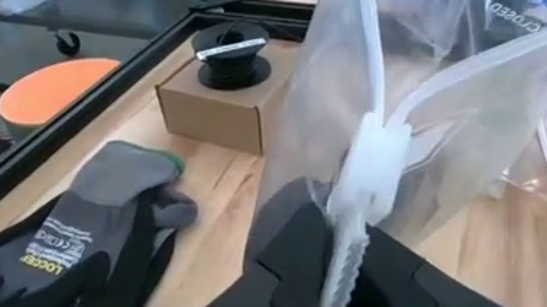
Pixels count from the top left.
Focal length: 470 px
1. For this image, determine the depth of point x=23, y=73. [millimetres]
2380 mm
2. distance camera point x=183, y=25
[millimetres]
612 mm
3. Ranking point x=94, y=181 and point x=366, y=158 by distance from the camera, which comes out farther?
Point x=94, y=181
